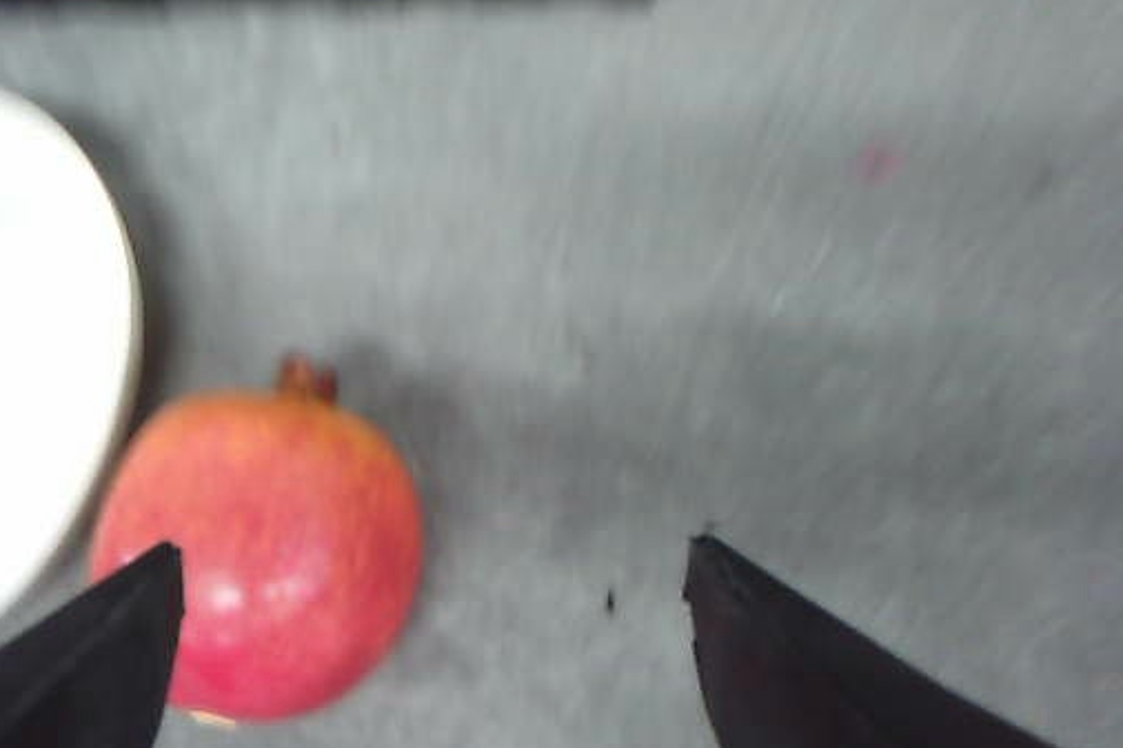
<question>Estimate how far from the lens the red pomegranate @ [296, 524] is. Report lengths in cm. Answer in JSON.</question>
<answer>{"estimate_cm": 21.2}</answer>
